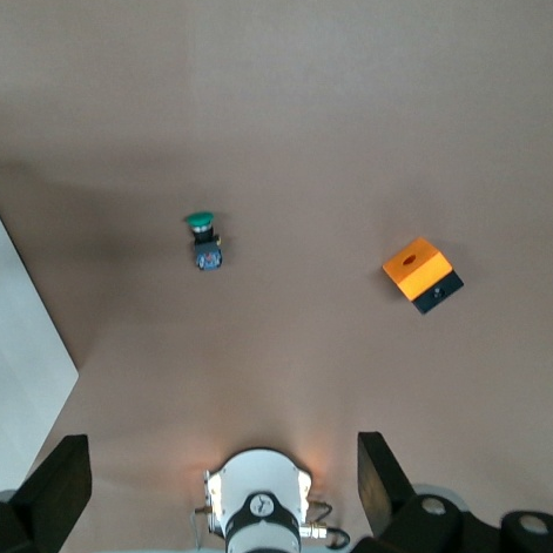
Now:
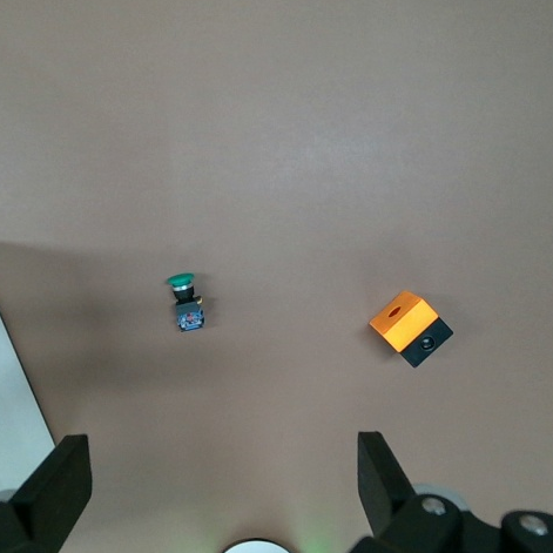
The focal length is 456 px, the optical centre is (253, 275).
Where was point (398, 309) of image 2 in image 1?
[413, 258]
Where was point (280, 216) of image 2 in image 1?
[303, 157]
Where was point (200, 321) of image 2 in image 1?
[218, 260]
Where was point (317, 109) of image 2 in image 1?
[352, 41]
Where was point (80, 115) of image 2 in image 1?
[90, 35]
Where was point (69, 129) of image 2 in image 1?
[79, 51]
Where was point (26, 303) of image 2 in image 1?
[41, 237]
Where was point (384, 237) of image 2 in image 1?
[407, 184]
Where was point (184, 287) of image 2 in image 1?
[204, 227]
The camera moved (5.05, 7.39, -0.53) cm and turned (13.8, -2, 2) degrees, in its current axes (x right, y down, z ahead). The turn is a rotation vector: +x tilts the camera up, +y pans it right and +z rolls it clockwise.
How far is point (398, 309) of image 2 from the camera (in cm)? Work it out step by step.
Match in image 1: (413, 258)
Lens distortion: small
Without the rotation = (413, 258) rotated by (-13.8, 2, -2) degrees = (436, 364)
Shift in y = 364 − 309 = 55 px
Pixels from centre = 364 − 275 = 89 px
Depth = (focal length × move down − pixels from centre × move ahead) ÷ shift = (456 × 7.39 − 89 × (-0.53)) ÷ 55 = (3369.84 − (-47.17)) ÷ 55 = 3417.01 ÷ 55 = 62.1 cm
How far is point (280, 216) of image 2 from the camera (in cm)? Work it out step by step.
Match in image 1: (303, 157)
Lens distortion: small
Without the rotation = (303, 157) rotated by (-13.8, 2, -2) degrees = (315, 267)
Shift in y = 267 − 216 = 51 px
Pixels from centre = 267 − 275 = -8 px
Depth = (focal length × move down − pixels from centre × move ahead) ÷ shift = (456 × 7.39 − (-8) × (-0.53)) ÷ 51 = (3369.84 − 4.24) ÷ 51 = 3365.6 ÷ 51 = 66.0 cm
